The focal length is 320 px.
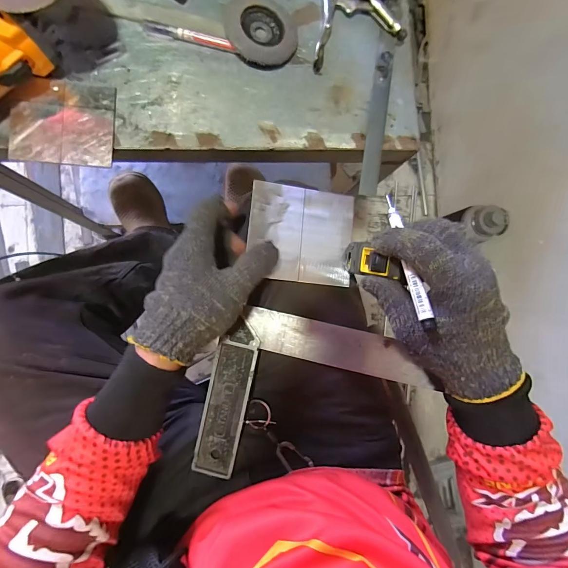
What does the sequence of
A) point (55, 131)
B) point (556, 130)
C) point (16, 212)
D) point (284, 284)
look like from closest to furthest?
point (284, 284) → point (55, 131) → point (556, 130) → point (16, 212)

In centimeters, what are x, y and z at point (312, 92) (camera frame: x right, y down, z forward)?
(3.9, -25.5, 42.9)

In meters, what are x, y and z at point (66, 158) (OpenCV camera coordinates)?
(-0.255, -0.147, 0.377)

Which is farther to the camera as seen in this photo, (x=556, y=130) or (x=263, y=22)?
(x=556, y=130)

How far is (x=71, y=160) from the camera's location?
379 mm

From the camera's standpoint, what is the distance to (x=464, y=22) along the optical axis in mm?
866

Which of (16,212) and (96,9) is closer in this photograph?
(96,9)

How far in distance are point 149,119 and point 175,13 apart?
0.136 metres

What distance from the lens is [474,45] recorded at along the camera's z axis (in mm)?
846

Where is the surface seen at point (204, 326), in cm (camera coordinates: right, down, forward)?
(-6.5, 3.5, 26.5)

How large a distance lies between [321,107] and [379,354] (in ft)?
1.069

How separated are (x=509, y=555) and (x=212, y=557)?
0.833 feet

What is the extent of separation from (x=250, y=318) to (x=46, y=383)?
22.6cm

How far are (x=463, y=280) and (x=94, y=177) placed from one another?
822mm

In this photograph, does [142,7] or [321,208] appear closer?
[321,208]

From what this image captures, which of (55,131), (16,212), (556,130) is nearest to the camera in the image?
(55,131)

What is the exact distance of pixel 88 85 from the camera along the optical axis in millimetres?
387

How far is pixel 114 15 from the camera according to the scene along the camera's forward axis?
0.392m

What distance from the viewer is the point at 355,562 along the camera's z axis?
259 mm

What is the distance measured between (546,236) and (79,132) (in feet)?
2.840

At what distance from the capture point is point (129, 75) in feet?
1.299

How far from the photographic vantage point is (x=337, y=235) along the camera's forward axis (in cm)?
34.8

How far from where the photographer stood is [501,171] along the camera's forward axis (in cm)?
79.4
